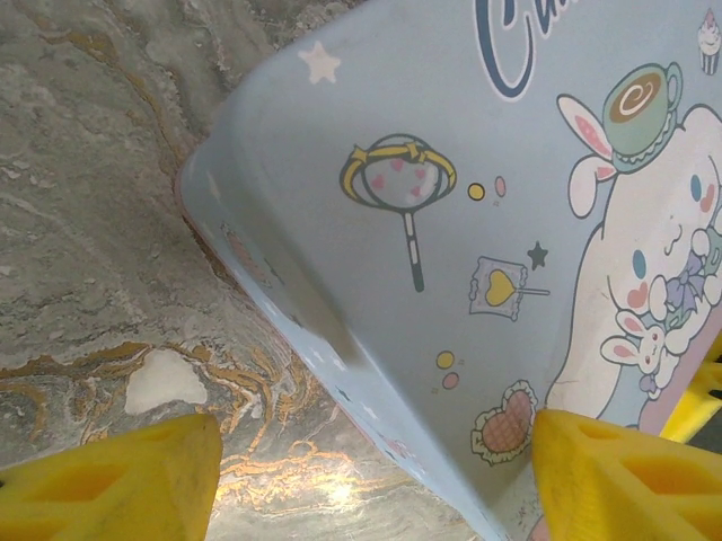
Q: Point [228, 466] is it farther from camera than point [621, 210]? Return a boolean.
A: True
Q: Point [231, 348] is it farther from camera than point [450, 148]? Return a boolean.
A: True
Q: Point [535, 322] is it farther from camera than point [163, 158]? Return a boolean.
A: False
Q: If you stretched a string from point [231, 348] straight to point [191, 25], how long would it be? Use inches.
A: 3.7 in.
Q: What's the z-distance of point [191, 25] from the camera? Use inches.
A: 4.8 in.
